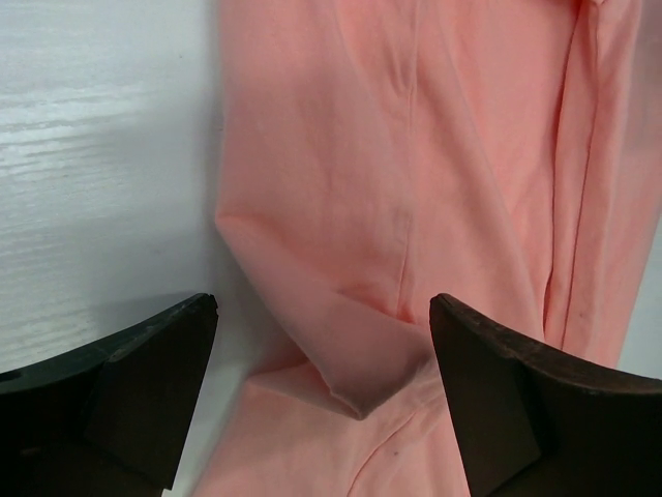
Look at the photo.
> Distance from the jaw tips to the pink t-shirt at (414,186) along the approach axis, in centimeters? Number only.
4.4
> So is the pink t-shirt at (414,186) left of the fingers, or right of them?
right
